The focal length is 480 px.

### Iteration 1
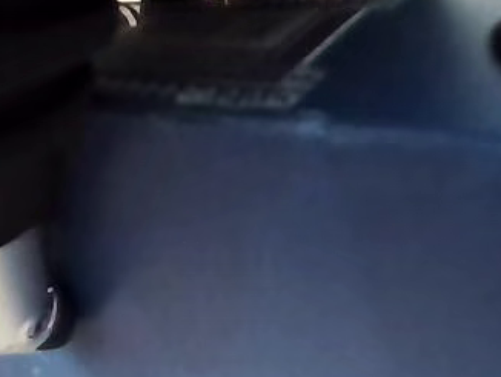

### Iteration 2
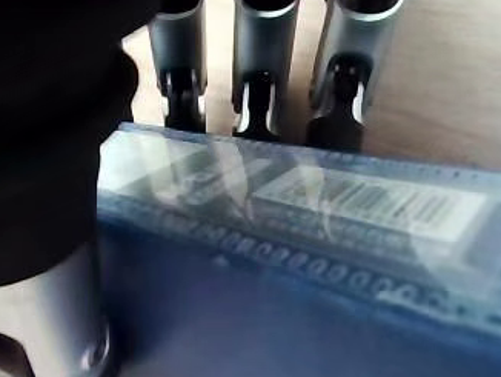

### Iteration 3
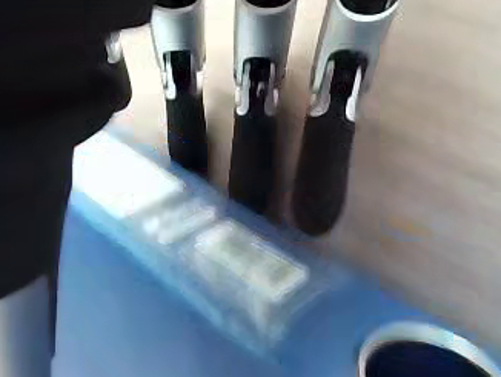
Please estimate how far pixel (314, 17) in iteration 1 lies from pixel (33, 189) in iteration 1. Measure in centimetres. 4.8
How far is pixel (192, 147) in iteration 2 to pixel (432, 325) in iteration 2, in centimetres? 7.9
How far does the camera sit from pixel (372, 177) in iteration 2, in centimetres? 10.3
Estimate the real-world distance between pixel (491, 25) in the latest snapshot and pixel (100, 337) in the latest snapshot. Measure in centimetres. 12.6
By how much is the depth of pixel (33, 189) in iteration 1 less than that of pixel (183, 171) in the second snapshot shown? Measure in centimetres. 4.5
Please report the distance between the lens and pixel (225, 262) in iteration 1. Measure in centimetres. 6.6
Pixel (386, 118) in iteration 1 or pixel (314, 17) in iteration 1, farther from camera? pixel (314, 17) in iteration 1
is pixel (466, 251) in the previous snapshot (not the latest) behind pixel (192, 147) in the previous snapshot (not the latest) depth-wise Nope.
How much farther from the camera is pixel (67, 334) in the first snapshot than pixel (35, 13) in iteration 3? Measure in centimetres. 5.0
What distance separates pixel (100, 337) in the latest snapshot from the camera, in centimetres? 12.5
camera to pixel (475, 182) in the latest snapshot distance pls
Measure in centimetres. 13.6
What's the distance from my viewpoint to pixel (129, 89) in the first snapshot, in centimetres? 6.5
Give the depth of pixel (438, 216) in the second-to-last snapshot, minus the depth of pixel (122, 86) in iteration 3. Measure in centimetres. 2.2
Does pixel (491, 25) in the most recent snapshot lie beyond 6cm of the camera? Yep.
